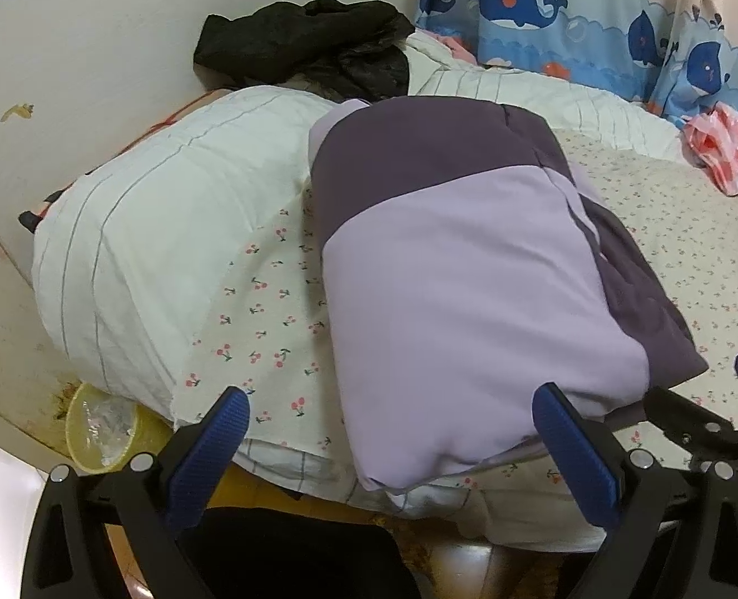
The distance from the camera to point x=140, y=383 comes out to 33.2 cm.
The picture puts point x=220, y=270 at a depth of 35.6 cm.
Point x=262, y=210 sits 41.7 cm from the camera.
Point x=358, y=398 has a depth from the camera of 18.8 cm.
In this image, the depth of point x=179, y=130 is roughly 43.2 cm.
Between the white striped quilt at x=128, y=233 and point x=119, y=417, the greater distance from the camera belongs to point x=119, y=417.
